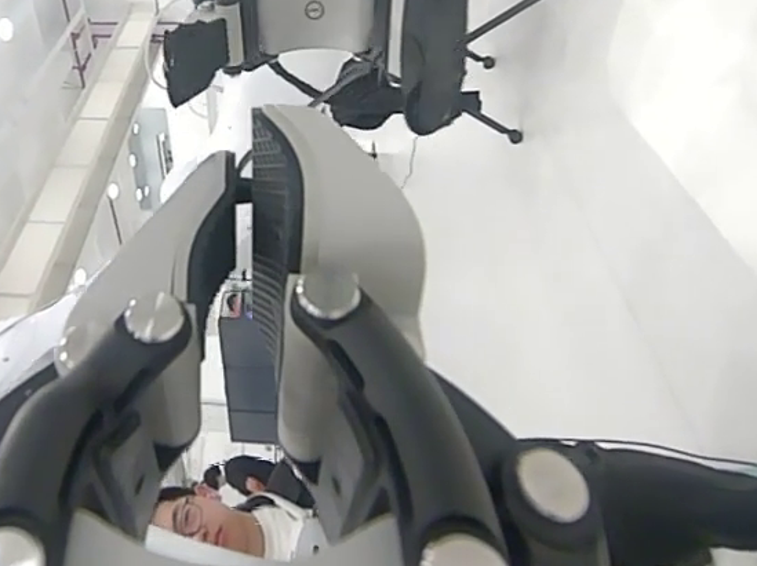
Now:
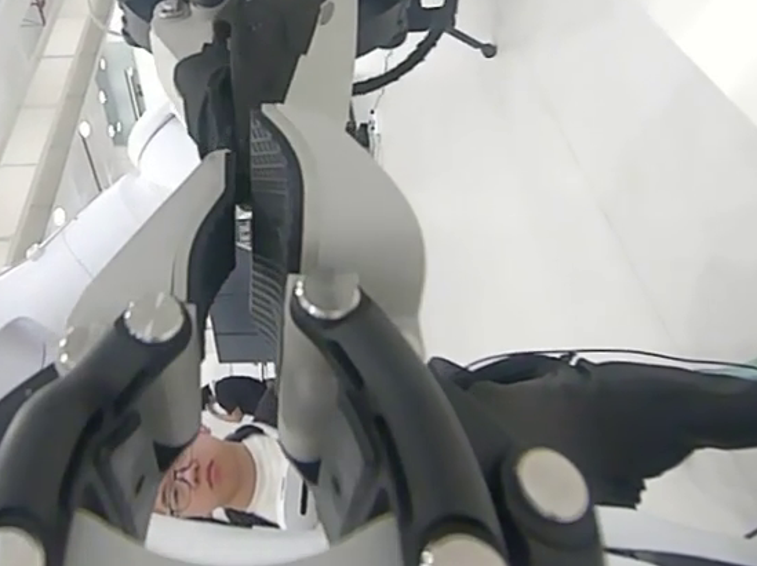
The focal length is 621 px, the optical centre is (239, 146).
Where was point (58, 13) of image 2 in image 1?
[98, 77]
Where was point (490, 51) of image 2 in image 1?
[516, 137]
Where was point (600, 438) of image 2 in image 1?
[608, 521]
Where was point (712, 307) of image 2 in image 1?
[734, 407]
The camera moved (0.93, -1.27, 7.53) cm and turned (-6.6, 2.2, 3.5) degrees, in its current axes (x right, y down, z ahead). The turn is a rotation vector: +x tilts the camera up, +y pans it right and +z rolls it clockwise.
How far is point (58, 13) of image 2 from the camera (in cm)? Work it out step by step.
Same point in image 1: (98, 77)
Lens distortion: small
Corrected for the turn = (98, 77) rotated by (6.6, -2.2, -3.5) degrees = (63, 12)
Shift in x = 63 - 58 = 5 px, too small to triangulate
Depth ≈ 625.5 cm
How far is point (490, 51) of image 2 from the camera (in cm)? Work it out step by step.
Same point in image 1: (516, 137)
Lens distortion: small
Corrected for the turn = (516, 137) rotated by (6.6, -2.2, -3.5) degrees = (487, 50)
Shift in x = 487 - 490 = -3 px, too small to triangulate
Depth ≈ 240.4 cm
